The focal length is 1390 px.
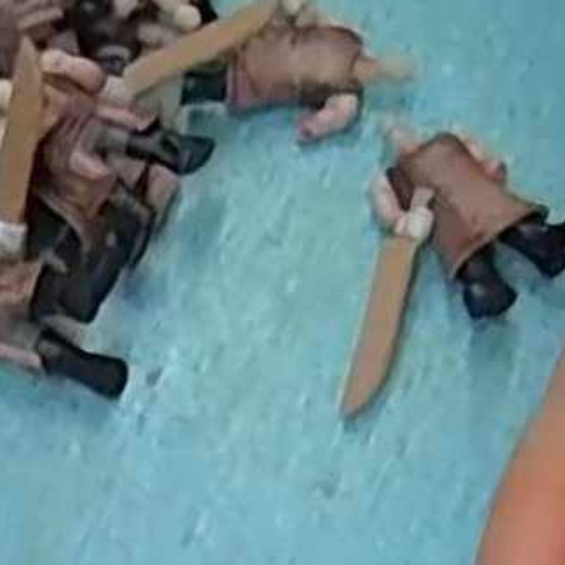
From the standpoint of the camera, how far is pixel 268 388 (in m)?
0.343

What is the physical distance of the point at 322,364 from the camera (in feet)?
1.133

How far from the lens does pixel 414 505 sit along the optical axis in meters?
0.331

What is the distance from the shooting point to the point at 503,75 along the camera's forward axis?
383mm

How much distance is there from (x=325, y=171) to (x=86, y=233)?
0.227ft

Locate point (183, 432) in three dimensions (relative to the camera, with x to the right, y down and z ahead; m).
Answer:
(-0.024, 0.036, 0.339)

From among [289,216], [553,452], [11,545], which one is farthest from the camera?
[289,216]

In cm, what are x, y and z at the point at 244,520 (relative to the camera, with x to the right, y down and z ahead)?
(-0.9, 5.5, 32.9)

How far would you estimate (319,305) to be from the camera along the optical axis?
1.152ft

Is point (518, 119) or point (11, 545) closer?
point (11, 545)

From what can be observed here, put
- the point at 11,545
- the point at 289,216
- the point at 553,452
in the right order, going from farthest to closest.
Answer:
the point at 289,216 → the point at 11,545 → the point at 553,452

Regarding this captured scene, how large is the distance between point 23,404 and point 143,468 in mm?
34

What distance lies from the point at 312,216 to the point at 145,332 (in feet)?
0.176

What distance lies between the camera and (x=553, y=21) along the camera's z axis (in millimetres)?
391

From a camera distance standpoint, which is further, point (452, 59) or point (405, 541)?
point (452, 59)

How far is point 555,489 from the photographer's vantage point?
17.4 centimetres

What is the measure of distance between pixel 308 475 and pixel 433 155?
8.6 cm

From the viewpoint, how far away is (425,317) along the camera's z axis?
1.149ft

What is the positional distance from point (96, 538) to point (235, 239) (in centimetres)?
8.4

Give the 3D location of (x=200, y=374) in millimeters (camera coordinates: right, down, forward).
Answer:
(-20, 23, 345)

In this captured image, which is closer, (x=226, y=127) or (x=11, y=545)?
(x=11, y=545)

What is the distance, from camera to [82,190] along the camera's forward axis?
0.336 metres

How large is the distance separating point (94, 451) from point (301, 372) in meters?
0.054
